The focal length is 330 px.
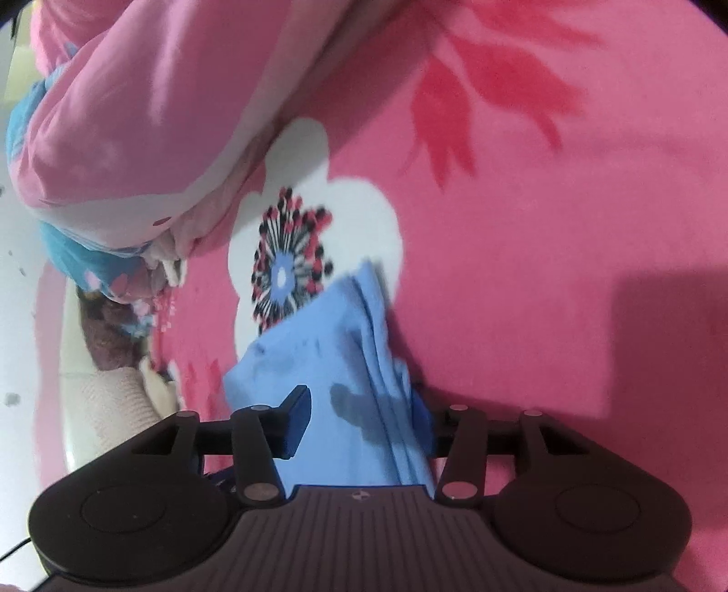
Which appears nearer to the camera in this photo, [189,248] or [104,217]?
[104,217]

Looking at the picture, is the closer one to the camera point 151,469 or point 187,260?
point 151,469

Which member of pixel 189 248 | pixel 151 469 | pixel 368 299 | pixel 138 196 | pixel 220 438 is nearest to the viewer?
pixel 151 469

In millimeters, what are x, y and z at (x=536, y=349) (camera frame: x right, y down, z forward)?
(53, 14, 93)

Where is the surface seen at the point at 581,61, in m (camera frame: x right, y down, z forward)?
(0.075, -0.083, 0.076)

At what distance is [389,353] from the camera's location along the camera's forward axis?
131 millimetres

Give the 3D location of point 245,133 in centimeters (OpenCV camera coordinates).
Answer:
(-7.9, -11.4, 19.9)

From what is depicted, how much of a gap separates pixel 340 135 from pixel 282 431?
0.17 metres

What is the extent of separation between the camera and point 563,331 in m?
0.09

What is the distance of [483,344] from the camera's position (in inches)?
4.28

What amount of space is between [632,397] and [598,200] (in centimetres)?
5.7

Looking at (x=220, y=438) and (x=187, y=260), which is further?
(x=187, y=260)

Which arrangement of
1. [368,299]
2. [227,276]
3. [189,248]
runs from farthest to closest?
[189,248] → [227,276] → [368,299]

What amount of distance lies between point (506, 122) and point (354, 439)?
141mm

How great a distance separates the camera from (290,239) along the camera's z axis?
22.4cm

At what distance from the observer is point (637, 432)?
0.216ft

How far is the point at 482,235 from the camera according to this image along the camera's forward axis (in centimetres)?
11.1

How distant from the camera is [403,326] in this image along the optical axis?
0.14 metres

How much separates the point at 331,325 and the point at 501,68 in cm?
13.3

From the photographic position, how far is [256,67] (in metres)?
0.14

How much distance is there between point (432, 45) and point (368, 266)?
11.7cm

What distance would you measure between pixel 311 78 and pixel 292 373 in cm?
19.5

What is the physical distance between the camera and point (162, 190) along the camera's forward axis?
0.662 feet
